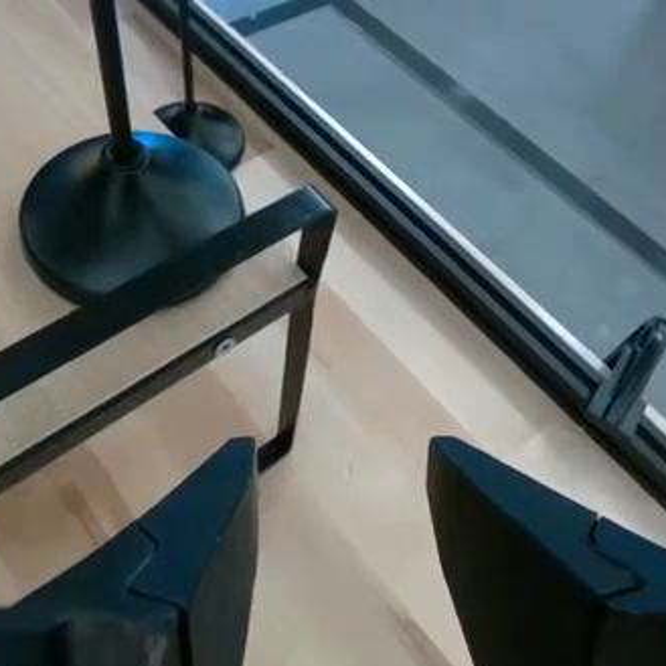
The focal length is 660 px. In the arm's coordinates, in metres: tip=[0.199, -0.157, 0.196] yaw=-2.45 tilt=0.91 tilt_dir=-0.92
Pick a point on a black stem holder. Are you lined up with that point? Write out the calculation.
Black stem holder: pixel (132, 195)
Spot straight below the gripper: (293, 656)
Offset right in the image ≈ -0.056 m
Offset up in the image ≈ 0.100 m
Image right, in the arm's axes = (cos(yaw), sin(yaw)) = (cos(-2.45), sin(-2.45)) = (-0.770, -0.638)
Image up, in the arm's axes = (-sin(yaw), cos(yaw)) = (0.638, -0.770)
Move = offset right · image right + offset up · image up = -0.056 · (-0.770, -0.638) + 0.100 · (0.638, -0.770) = (0.107, -0.041) m
Target = tip + move = (0.199, -0.157) + (0.107, -0.041) = (0.306, -0.198) m
Distance to move = √(0.107² + (-0.041)²) = 0.115 m
Lined up (within 0.02 m)? 0.115 ≥ 0.02, so no
